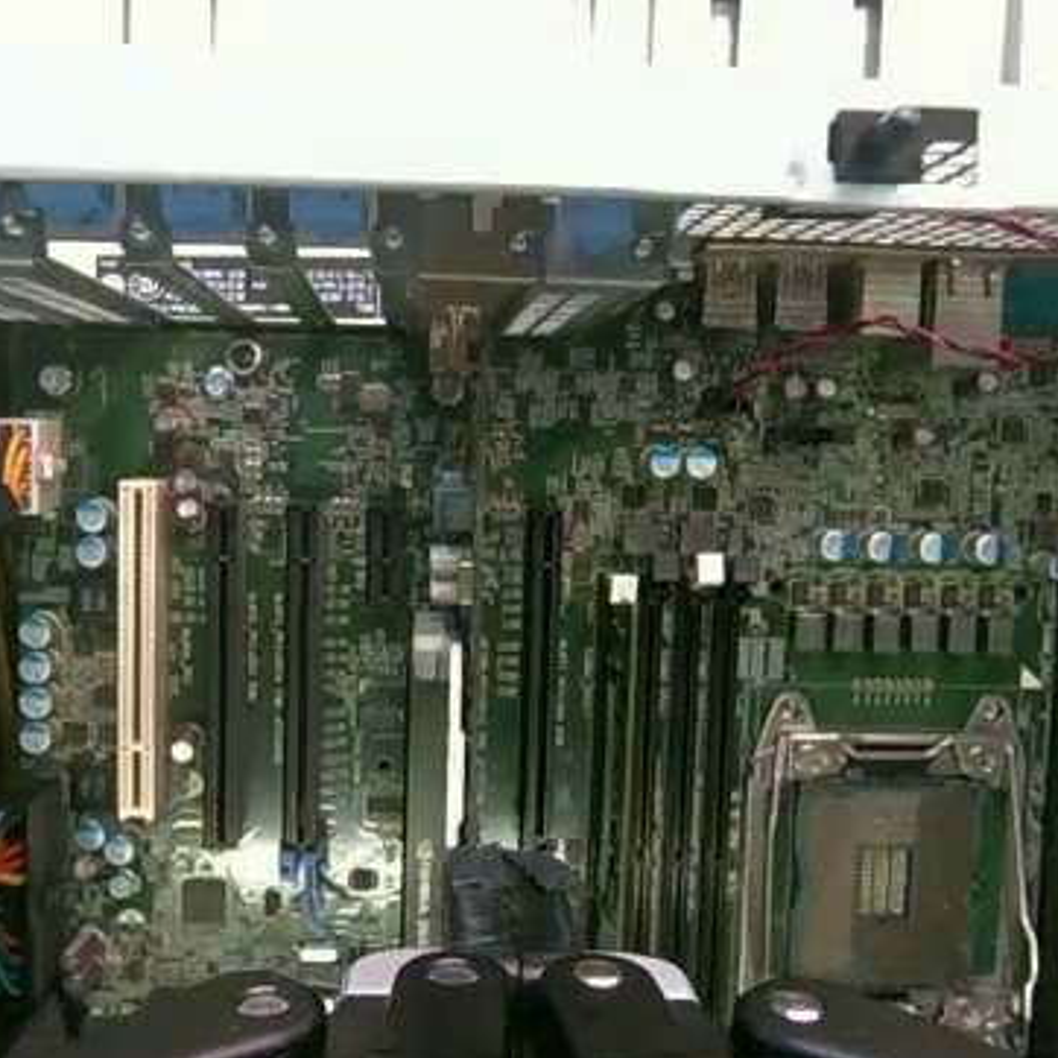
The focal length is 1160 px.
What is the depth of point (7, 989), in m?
0.28
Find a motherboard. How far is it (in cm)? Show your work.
Location: (670, 597)
Edge pixels: (21, 616), (1055, 650)
Size in pixels = √((1055 - 21)² + (650 - 616)²) = 1035 px
Real size ≈ 27.2 cm
Distance from the camera = focal length · real size / size in pixels = 1160 · 27.2 / 1035 = 30.5 cm
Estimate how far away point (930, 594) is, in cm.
30.5
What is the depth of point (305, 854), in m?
0.30
